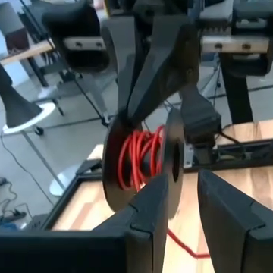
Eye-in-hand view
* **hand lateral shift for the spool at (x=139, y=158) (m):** left by 0.023
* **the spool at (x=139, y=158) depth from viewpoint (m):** 0.133
